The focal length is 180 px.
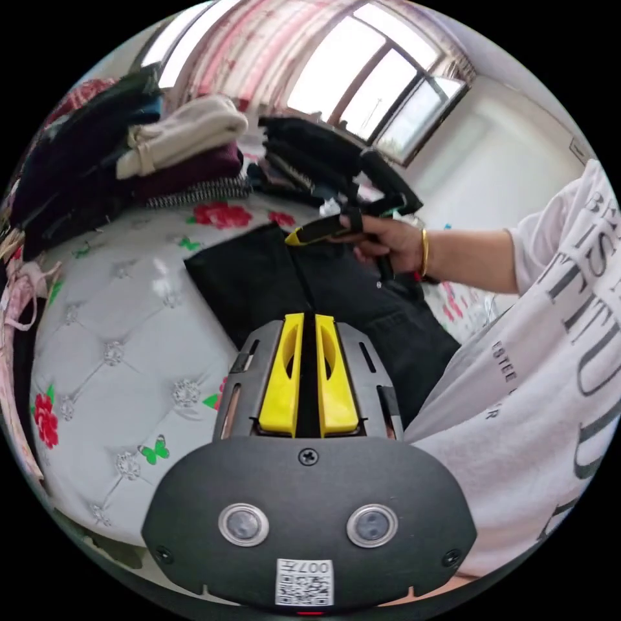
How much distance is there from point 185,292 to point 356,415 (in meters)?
0.25

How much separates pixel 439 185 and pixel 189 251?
192.5 centimetres

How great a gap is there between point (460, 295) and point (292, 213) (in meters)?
0.93

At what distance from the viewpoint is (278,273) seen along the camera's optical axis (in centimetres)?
27.1

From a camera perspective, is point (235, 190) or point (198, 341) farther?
point (235, 190)

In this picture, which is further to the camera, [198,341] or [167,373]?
[198,341]

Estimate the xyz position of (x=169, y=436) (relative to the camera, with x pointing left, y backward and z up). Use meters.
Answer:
(0.140, -0.117, -0.116)

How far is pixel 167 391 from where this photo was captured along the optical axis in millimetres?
140

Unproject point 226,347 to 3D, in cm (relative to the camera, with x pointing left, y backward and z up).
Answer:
(10.2, -19.7, -3.6)

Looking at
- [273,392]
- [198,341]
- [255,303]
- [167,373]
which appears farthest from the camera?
[255,303]

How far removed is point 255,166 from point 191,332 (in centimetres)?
46.4

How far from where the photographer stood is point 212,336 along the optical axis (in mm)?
196

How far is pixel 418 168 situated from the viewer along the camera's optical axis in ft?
3.89

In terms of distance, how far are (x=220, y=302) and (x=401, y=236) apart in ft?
0.83

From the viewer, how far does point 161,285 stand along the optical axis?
19.3 cm

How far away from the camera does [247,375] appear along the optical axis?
0.251ft

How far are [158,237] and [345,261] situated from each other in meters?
0.37

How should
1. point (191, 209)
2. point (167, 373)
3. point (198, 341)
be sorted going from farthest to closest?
point (191, 209) → point (198, 341) → point (167, 373)

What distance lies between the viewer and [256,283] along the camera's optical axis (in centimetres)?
24.4

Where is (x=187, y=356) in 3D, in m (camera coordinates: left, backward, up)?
(0.140, -0.170, -0.044)

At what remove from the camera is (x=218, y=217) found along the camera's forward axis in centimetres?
31.4

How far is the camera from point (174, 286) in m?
0.20

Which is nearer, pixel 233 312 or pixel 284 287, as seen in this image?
pixel 233 312
